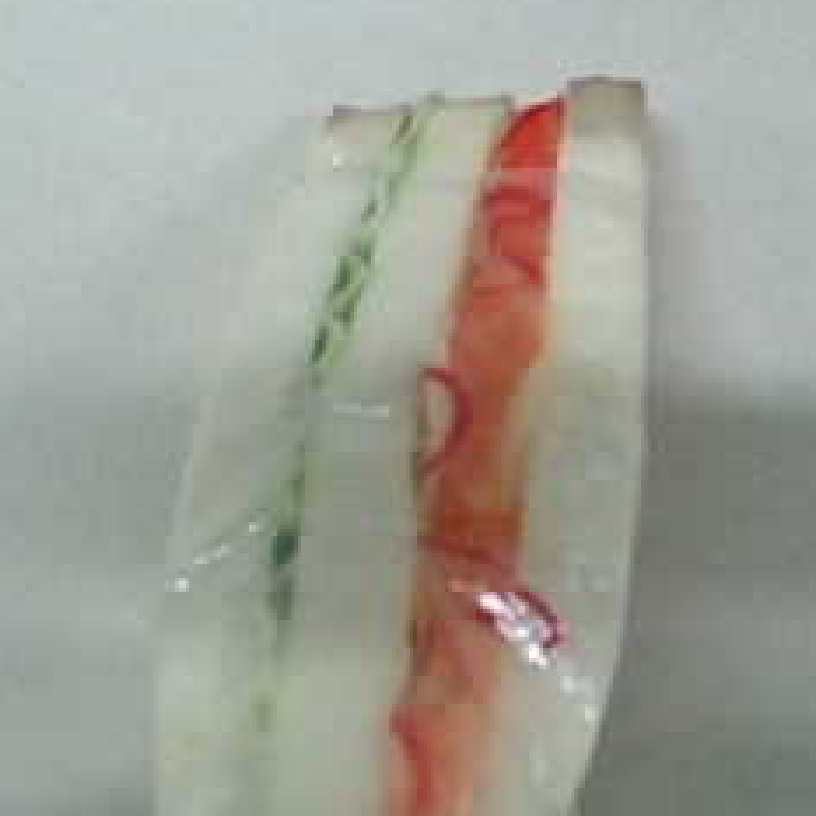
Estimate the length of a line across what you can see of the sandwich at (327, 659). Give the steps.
True size ≈ 4.4 cm
Opposite edges: (158, 639), (610, 694)
Apparent size = √((610 − 158)² + (694 − 639)²) = 455 px
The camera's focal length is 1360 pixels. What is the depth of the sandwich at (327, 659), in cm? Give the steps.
Depth = focal length × true size ÷ apparent size = 1360 × 4.4 ÷ 455 = 13.2 cm
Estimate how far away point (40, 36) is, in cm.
19.8
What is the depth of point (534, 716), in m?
0.127
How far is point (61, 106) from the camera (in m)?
0.200
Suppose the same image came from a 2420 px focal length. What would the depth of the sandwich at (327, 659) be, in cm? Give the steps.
Depth = focal length × true size ÷ apparent size = 2420 × 4.4 ÷ 455 = 23.4 cm
